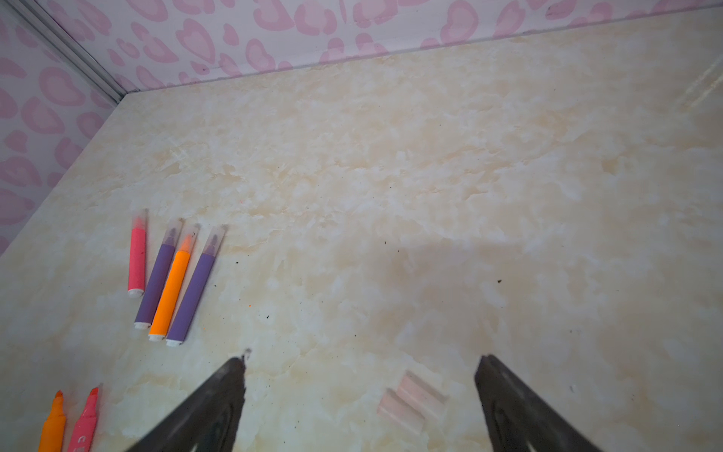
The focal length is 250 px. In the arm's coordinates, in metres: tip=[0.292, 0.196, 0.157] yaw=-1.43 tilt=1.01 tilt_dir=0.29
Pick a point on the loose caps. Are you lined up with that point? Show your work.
Loose caps: pixel (423, 395)
Going straight down, the gripper lands at: (396, 377)
Gap right in the picture ≈ 0.022 m
Gap up in the picture ≈ -0.012 m
Picture right, in the arm's axes = (cos(yaw), sin(yaw)) = (cos(-1.43), sin(-1.43)) = (0.140, -0.990)
Picture up, in the arm's axes = (-sin(yaw), cos(yaw)) = (0.990, 0.140)
Move = gap right × picture right + gap up × picture up = 0.022 × (0.140, -0.990) + (-0.012) × (0.990, 0.140) = (-0.009, -0.023) m
Goal = tip + move = (0.292, 0.196) + (-0.009, -0.023) = (0.283, 0.173) m
Distance to move = √((-0.009)² + (-0.023)²) = 0.025 m
Lined up (within 0.02 m)? 0.025 ≥ 0.02, so no
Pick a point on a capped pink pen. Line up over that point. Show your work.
Capped pink pen: pixel (136, 262)
Going straight down, the gripper lands at: (396, 377)
Gap right in the picture ≈ -0.325 m
Gap up in the picture ≈ 0.127 m
Picture right, in the arm's axes = (cos(yaw), sin(yaw)) = (cos(-1.43), sin(-1.43)) = (0.140, -0.990)
Picture up, in the arm's axes = (-sin(yaw), cos(yaw)) = (0.990, 0.140)
Move = gap right × picture right + gap up × picture up = -0.325 × (0.140, -0.990) + 0.127 × (0.990, 0.140) = (0.080, 0.340) m
Goal = tip + move = (0.292, 0.196) + (0.080, 0.340) = (0.372, 0.536) m
Distance to move = √(0.080² + 0.340²) = 0.349 m
Lined up before moving (within 0.02 m)? 0.349 ≥ 0.02, so no
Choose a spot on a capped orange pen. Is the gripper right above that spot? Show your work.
Capped orange pen: pixel (171, 289)
Going straight down, the gripper lands at: (396, 377)
Gap right in the picture ≈ -0.256 m
Gap up in the picture ≈ 0.088 m
Picture right, in the arm's axes = (cos(yaw), sin(yaw)) = (cos(-1.43), sin(-1.43)) = (0.140, -0.990)
Picture up, in the arm's axes = (-sin(yaw), cos(yaw)) = (0.990, 0.140)
Move = gap right × picture right + gap up × picture up = -0.256 × (0.140, -0.990) + 0.088 × (0.990, 0.140) = (0.051, 0.266) m
Goal = tip + move = (0.292, 0.196) + (0.051, 0.266) = (0.343, 0.462) m
Distance to move = √(0.051² + 0.266²) = 0.271 m
Lined up (within 0.02 m)? 0.271 ≥ 0.02, so no
